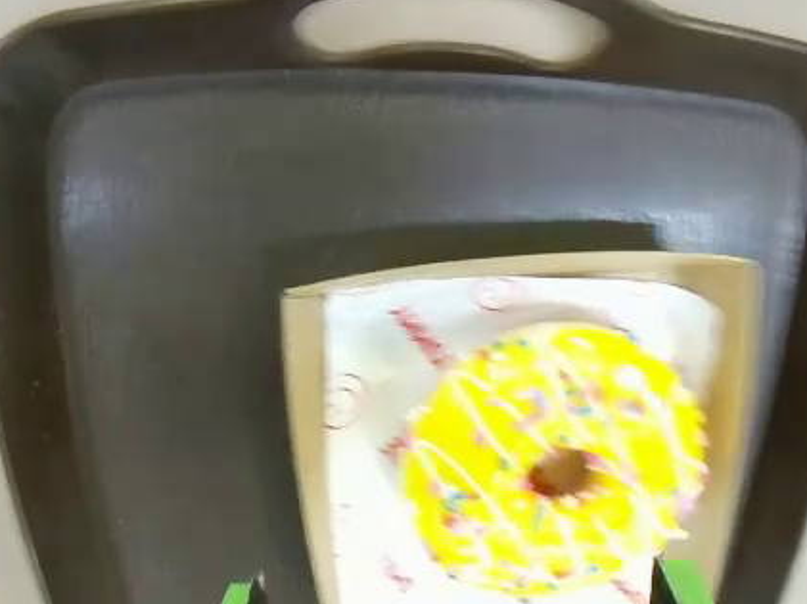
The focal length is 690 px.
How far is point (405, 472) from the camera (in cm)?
20.1
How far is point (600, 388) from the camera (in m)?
0.19
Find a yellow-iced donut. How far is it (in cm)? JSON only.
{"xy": [556, 457], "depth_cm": 19.8}
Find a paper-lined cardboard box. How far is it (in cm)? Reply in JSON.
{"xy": [729, 399], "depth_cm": 20.8}
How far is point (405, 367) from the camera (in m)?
0.21
